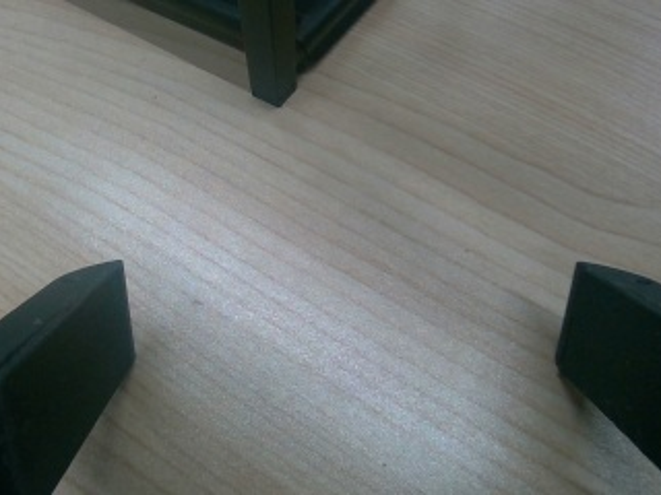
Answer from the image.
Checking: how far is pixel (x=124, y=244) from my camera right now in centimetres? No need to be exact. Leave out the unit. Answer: 6
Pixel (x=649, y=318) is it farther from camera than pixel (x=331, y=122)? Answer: no
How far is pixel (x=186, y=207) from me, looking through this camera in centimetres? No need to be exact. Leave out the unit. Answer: 6
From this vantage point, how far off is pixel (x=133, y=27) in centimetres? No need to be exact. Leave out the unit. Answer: 8
